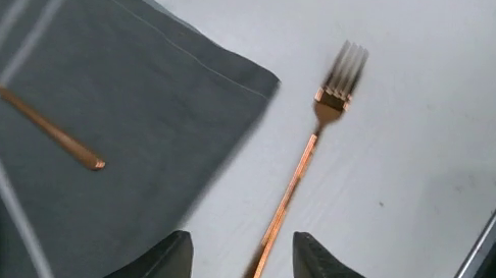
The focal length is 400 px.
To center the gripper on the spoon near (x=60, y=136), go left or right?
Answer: left
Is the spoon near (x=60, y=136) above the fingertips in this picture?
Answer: yes
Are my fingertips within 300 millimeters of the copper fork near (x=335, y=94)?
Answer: yes
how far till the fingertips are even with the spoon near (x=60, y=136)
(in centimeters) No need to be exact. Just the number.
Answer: 13
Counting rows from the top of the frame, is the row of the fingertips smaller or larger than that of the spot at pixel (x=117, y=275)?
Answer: smaller
